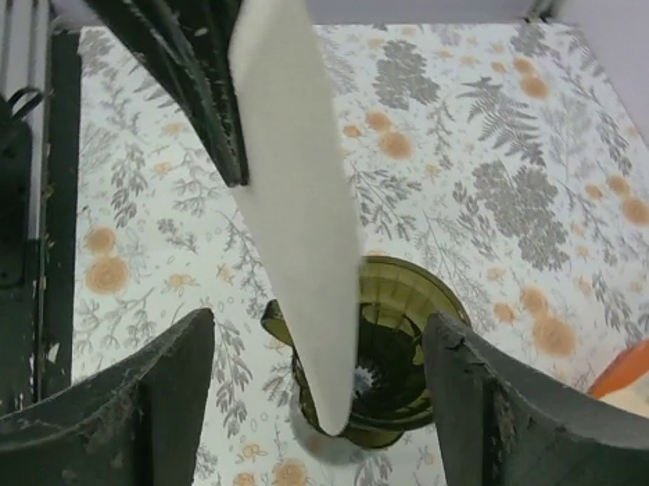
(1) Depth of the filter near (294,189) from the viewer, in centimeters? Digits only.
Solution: 17.0
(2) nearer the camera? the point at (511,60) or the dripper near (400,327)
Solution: dripper near (400,327)
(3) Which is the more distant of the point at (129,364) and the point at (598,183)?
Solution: point at (598,183)
